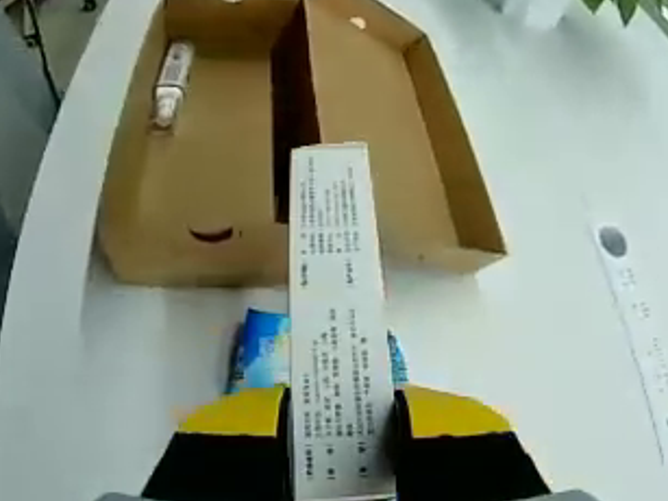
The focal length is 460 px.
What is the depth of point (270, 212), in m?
0.397
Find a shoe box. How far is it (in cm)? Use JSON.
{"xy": [279, 142], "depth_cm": 44.7}
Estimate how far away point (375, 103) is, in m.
0.437
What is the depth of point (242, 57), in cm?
51.4
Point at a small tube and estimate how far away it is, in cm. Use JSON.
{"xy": [170, 79], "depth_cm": 43.2}
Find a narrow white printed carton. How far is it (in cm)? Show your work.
Location: (338, 316)
Edge pixels: (290, 326), (386, 322)
Size in pixels = sqrt((386 - 290)^2 + (326 - 322)^2) = 96 px
Real size ≈ 2.7 cm
Distance = focal length * real size / size in pixels = 460 * 2.7 / 96 = 12.9 cm
